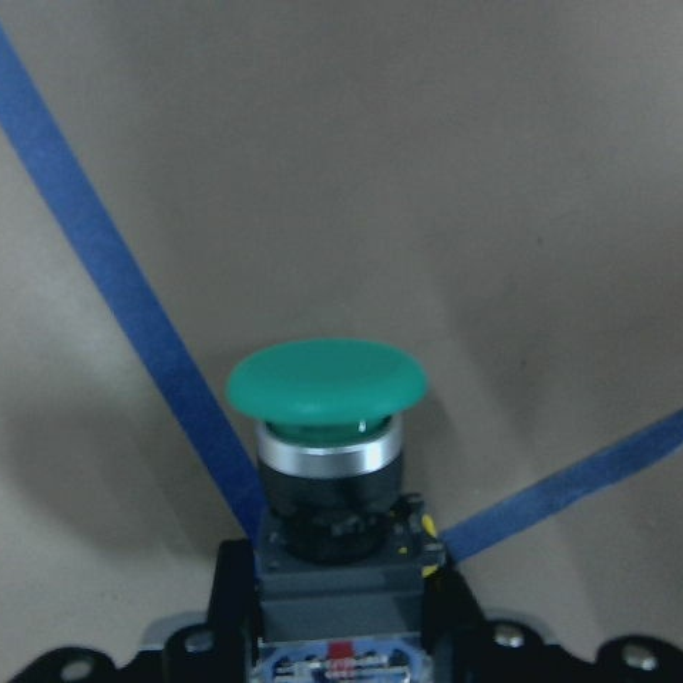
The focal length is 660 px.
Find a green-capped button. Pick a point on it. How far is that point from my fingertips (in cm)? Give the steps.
Where the fingertips would meet: at (331, 580), depth ~ 16.0 cm
Green-capped button: at (340, 387), depth ~ 12.9 cm
Forward = object depth - fingertip depth = 12.9 - 16.0 = -3.1 cm
Right of the fingertips ~ -0.1 cm
Down from the fingertips ~ -4.9 cm
Total distance = sqrt(forward**2 + right**2 + down**2) = sqrt((-3.1)**2 + (-0.1)**2 + (-4.9)**2) = 5.8 cm
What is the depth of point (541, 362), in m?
0.17
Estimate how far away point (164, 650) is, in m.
0.11
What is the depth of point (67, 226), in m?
0.15
